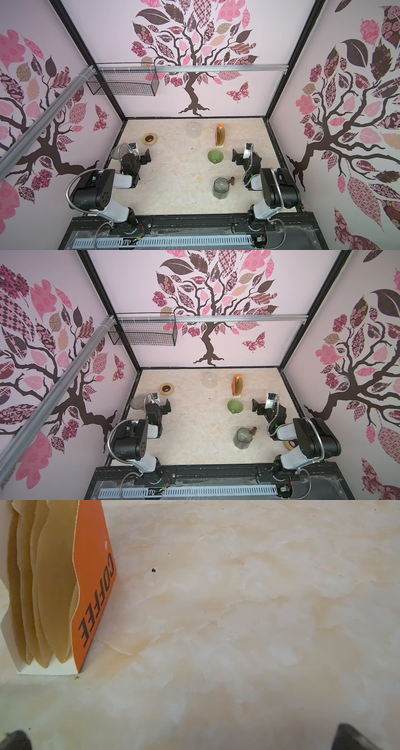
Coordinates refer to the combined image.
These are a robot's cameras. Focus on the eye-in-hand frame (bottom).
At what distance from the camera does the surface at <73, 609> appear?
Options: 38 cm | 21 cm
21 cm

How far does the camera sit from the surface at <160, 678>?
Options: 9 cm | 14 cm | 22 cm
22 cm

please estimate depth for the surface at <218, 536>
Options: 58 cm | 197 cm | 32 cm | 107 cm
32 cm

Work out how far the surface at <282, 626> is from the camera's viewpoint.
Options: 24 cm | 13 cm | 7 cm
24 cm

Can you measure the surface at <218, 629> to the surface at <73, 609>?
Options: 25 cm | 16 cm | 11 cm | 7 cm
11 cm

